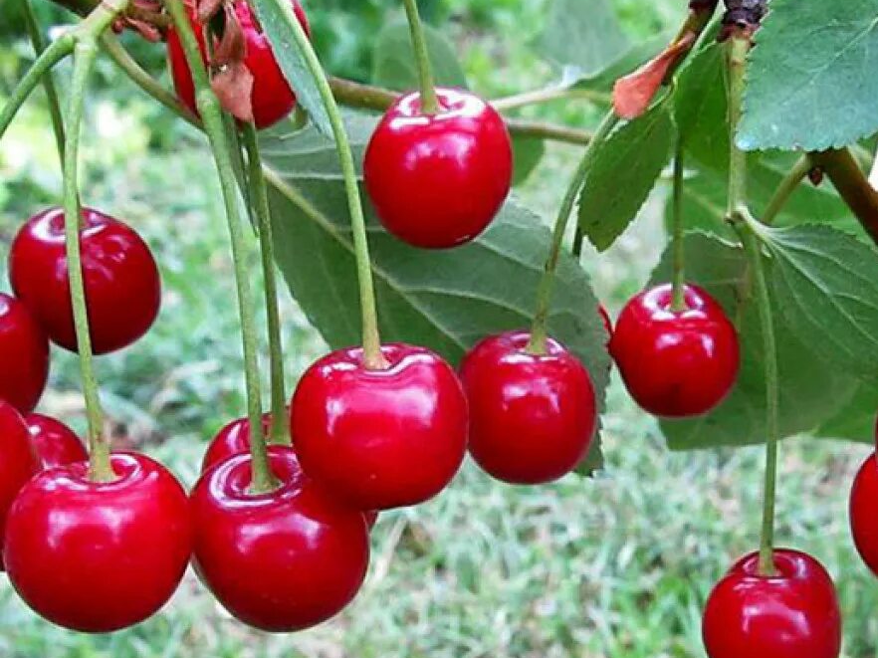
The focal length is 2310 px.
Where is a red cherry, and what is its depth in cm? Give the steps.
Location: (275, 545)
Edge pixels: (200, 479), (346, 603)
Size in the image = sqrt((346 - 200)**2 + (603 - 479)**2) = 192 px
Actual size ~ 2.2 cm
Depth = focal length * actual size / size in the image = 2310 * 2.2 / 192 = 26.5 cm
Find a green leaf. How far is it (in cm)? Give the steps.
Location: (412, 273)
Edge pixels: (271, 206), (604, 346)
Size in the image = sqrt((604 - 271)**2 + (346 - 206)**2) = 361 px
Actual size ~ 5.0 cm
Depth = focal length * actual size / size in the image = 2310 * 5.0 / 361 = 32.0 cm
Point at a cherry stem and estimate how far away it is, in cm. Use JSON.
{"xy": [232, 222], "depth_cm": 24.7}
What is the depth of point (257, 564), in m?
0.26
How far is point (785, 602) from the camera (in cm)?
28.9
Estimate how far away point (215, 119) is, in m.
0.26
